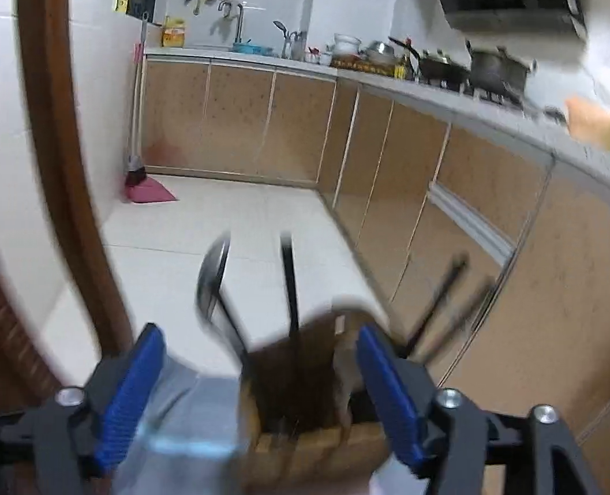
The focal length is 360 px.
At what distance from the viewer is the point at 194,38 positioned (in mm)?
2065

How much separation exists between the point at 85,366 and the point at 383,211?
45.71 inches

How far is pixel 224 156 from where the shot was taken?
208.1 cm

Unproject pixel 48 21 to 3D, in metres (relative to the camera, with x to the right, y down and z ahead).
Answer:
(-0.160, -0.147, 0.148)

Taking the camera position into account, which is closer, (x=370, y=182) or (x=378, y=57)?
(x=370, y=182)

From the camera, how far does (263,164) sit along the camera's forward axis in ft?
7.067

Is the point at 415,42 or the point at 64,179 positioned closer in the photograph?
the point at 64,179

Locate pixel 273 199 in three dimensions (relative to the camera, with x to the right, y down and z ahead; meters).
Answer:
(-0.182, -0.280, 2.044)

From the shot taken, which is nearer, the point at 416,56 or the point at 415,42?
the point at 416,56

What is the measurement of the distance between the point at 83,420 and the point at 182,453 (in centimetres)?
31.5

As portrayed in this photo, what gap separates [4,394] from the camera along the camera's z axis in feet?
0.405

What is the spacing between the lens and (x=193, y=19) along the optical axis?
199.0cm

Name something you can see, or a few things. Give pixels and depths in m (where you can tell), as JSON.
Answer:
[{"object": "black chopstick", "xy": [291, 291]}, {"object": "metal spoon", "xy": [213, 285], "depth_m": 0.211}]

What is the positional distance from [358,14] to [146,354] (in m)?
2.383

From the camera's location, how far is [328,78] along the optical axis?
1.928 metres

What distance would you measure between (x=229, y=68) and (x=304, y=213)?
933mm

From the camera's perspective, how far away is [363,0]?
1.850 meters

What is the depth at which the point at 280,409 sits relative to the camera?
276 millimetres
